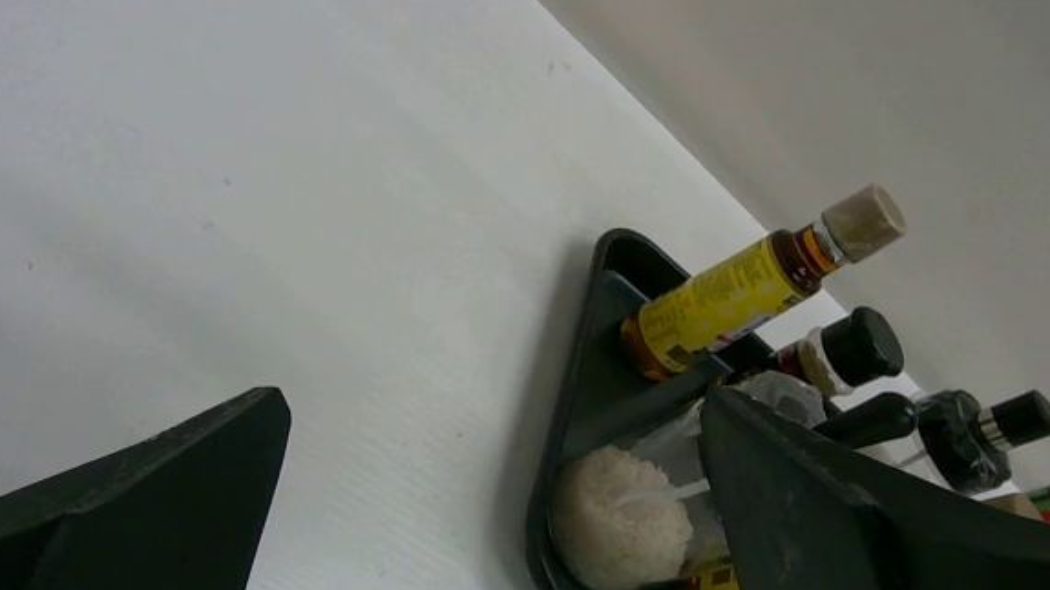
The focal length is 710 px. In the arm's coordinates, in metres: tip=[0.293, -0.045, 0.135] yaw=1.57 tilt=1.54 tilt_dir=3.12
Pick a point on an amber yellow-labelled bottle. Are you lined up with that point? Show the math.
Amber yellow-labelled bottle: pixel (729, 300)
Going straight down, the gripper lands at: (252, 558)
Offset right in the image ~ 0.179 m
Offset up in the image ~ 0.147 m
Image right, in the arm's axes = (cos(yaw), sin(yaw)) = (cos(1.57), sin(1.57)) = (0.001, 1.000)
Image up, in the arm's axes = (-sin(yaw), cos(yaw)) = (-1.000, 0.001)
Move = offset right * image right + offset up * image up = 0.179 * (0.001, 1.000) + 0.147 * (-1.000, 0.001) = (-0.147, 0.179) m
Target = tip + move = (0.293, -0.045) + (-0.147, 0.179) = (0.146, 0.134) m
Distance to move = sqrt((-0.147)**2 + 0.179**2) = 0.232 m
Lined up (within 0.02 m)? 0.232 >= 0.02, so no
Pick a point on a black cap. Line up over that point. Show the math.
Black cap: pixel (862, 349)
Going straight down, the gripper lands at: (252, 558)
Offset right in the image ~ 0.249 m
Offset up in the image ~ 0.133 m
Image right, in the arm's axes = (cos(yaw), sin(yaw)) = (cos(1.57), sin(1.57)) = (0.001, 1.000)
Image up, in the arm's axes = (-sin(yaw), cos(yaw)) = (-1.000, 0.001)
Move = offset right * image right + offset up * image up = 0.249 * (0.001, 1.000) + 0.133 * (-1.000, 0.001) = (-0.133, 0.249) m
Target = tip + move = (0.293, -0.045) + (-0.133, 0.249) = (0.160, 0.204) m
Distance to move = sqrt((-0.133)**2 + 0.249**2) = 0.282 m
Already lined up (within 0.02 m)? 0.282 >= 0.02, so no
